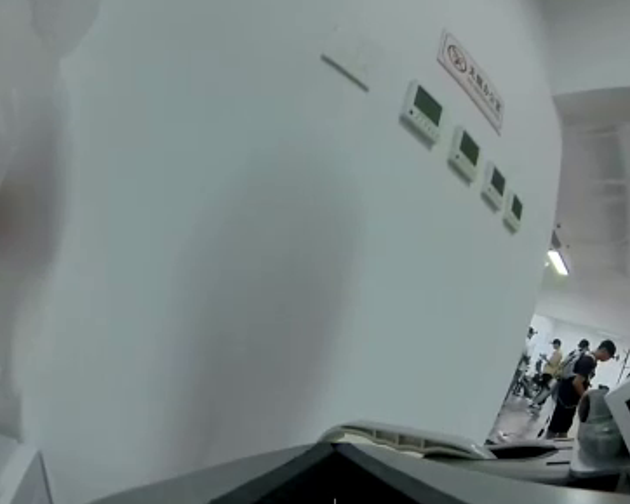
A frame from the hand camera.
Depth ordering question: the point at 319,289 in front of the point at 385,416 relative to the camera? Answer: yes
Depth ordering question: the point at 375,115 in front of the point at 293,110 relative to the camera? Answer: no
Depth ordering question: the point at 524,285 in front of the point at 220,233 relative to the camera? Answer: no
